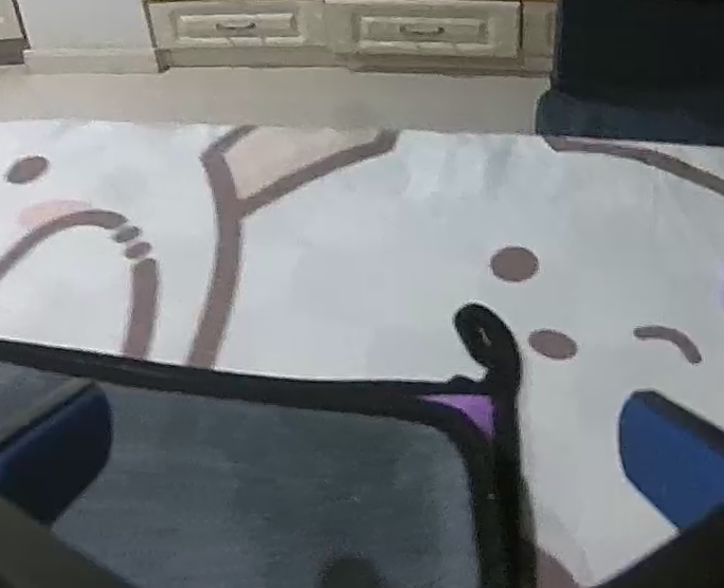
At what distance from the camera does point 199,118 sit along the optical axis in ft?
6.229

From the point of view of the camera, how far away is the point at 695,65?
94.0 cm

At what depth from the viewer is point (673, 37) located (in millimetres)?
920

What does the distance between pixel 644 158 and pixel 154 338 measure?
0.798 feet

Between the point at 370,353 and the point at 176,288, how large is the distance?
9.1 cm

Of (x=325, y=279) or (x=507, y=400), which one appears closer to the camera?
(x=507, y=400)

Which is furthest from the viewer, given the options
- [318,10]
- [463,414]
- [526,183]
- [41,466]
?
[318,10]

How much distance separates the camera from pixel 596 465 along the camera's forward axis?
248mm

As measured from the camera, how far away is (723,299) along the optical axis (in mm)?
293

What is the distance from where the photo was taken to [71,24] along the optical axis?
2071 mm

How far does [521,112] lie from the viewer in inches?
70.28

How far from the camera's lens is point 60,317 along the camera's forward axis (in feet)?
1.042

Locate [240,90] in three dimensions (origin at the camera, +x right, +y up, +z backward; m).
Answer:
(-0.315, 0.523, -1.975)

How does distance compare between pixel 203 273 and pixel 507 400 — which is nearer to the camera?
pixel 507 400

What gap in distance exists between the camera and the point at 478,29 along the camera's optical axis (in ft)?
6.026

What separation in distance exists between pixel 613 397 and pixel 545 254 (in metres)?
0.079

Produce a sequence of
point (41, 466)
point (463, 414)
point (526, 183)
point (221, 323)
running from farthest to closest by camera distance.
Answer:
1. point (526, 183)
2. point (221, 323)
3. point (463, 414)
4. point (41, 466)

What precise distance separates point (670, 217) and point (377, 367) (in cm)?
15.2

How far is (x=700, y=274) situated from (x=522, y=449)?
0.116 metres

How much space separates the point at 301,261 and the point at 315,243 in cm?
1.2

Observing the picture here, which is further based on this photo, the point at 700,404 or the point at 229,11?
the point at 229,11

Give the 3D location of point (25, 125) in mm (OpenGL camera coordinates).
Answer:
(-203, 98, -438)

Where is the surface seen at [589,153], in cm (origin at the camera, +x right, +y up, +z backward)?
(11.1, 6.7, -37.1)
